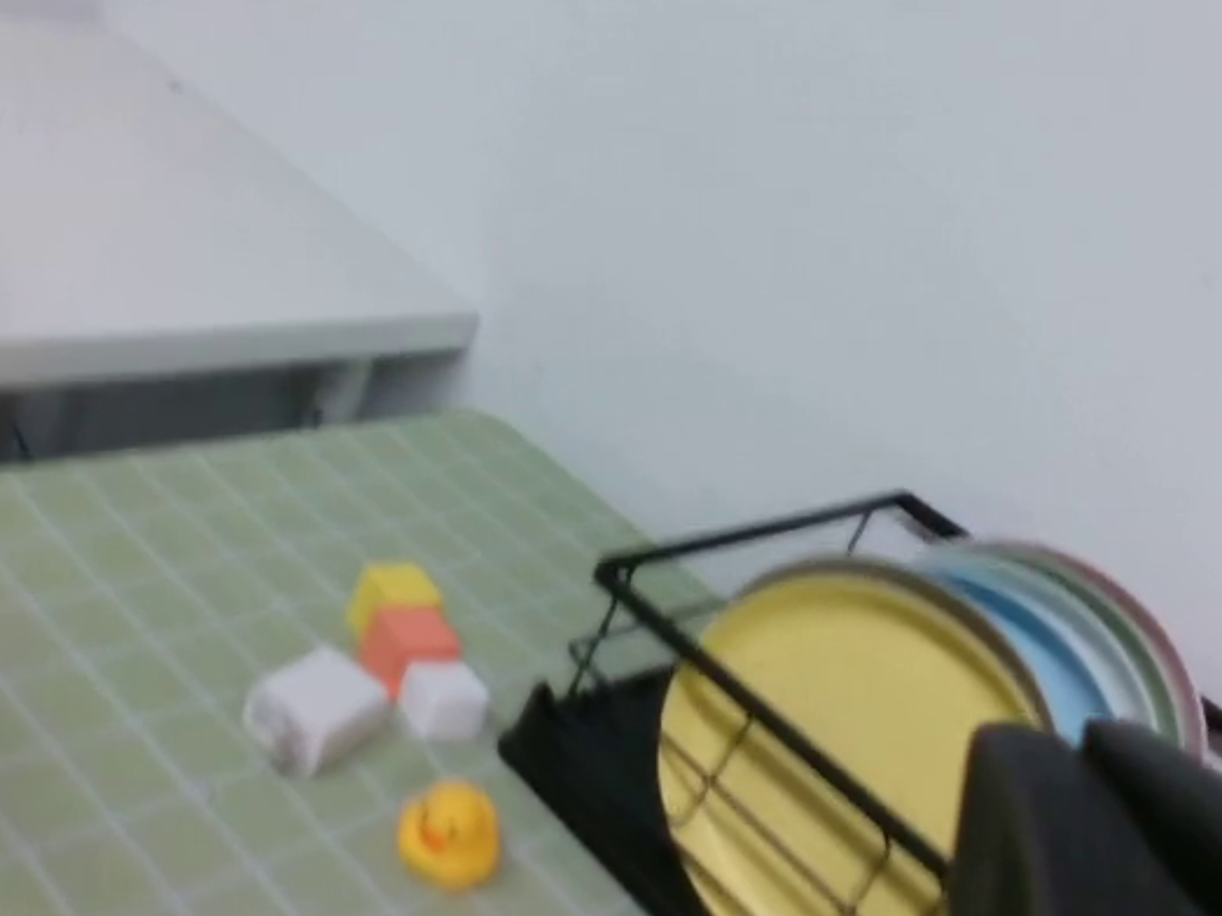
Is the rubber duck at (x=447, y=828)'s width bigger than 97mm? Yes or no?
No.
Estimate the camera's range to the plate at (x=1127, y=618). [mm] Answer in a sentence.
The distance from the camera to the plate at (x=1127, y=618) is 610mm.
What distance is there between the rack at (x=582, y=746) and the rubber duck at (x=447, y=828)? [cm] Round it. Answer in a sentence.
Between the rack at (x=582, y=746) and the rubber duck at (x=447, y=828), the distance is 10cm.
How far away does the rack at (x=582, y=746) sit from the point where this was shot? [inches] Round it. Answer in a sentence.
The distance from the camera to the rack at (x=582, y=746) is 27in.
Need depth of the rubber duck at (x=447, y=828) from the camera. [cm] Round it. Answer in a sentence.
The rubber duck at (x=447, y=828) lies at roughly 62cm from the camera.
